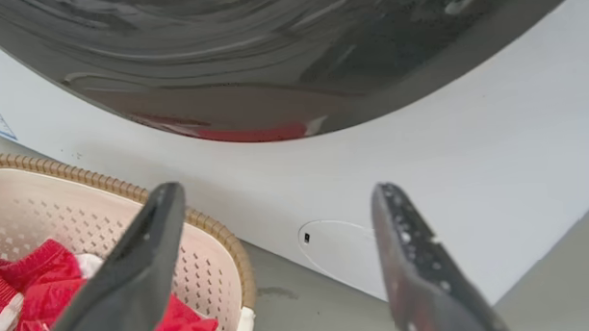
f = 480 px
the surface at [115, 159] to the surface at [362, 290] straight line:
0.294 meters.
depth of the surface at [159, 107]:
0.314 meters.
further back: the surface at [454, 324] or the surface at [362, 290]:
The surface at [362, 290].
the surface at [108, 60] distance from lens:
0.308 meters.
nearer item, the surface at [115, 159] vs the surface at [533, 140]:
The surface at [533, 140].
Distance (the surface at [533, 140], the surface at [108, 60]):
0.269 meters.
